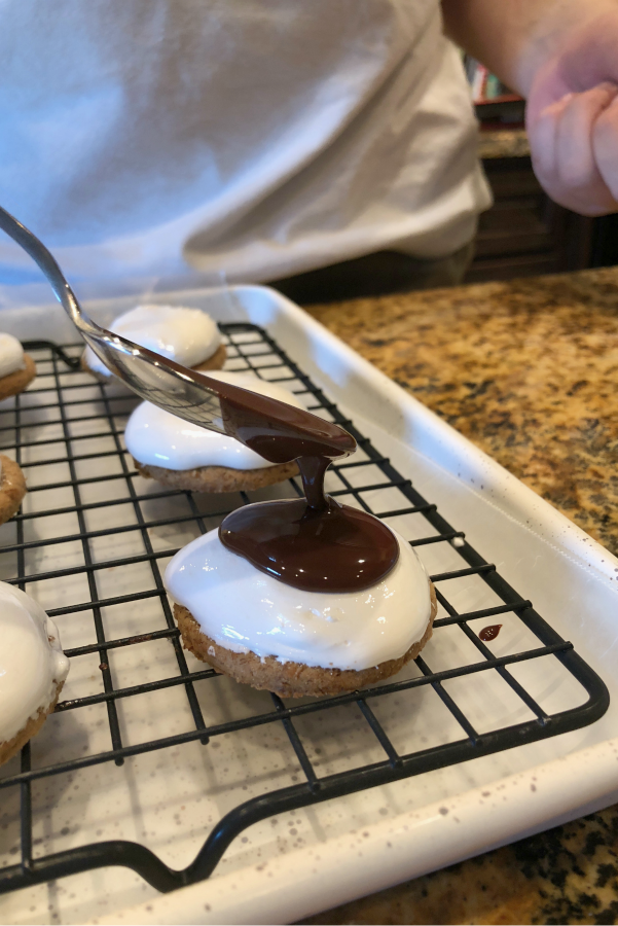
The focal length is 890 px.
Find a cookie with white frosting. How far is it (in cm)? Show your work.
Pixel: (298, 622)
Opposite edges: (175, 608), (430, 635)
Size in the image = sqrt((430 - 175)^2 + (635 - 608)^2) = 256 px
Real size: about 6.6 cm
Depth = focal length * real size / size in the image = 890 * 6.6 / 256 = 22.9 cm
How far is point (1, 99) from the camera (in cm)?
41.3
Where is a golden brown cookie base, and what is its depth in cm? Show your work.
Pixel: (291, 671)
Opposite edges: (184, 646), (414, 659)
Size in the image = sqrt((414 - 184)^2 + (659 - 646)^2) = 230 px
Real size: about 5.9 cm
Depth = focal length * real size / size in the image = 890 * 5.9 / 230 = 22.8 cm
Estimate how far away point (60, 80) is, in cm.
41.2
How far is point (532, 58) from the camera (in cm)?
46.1
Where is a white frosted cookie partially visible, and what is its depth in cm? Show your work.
Pixel: (203, 446)
Opposite edges: (126, 448), (293, 462)
Size in the image = sqrt((293 - 126)^2 + (462 - 448)^2) = 168 px
Real size: about 5.9 cm
Depth = focal length * real size / size in the image = 890 * 5.9 / 168 = 31.3 cm
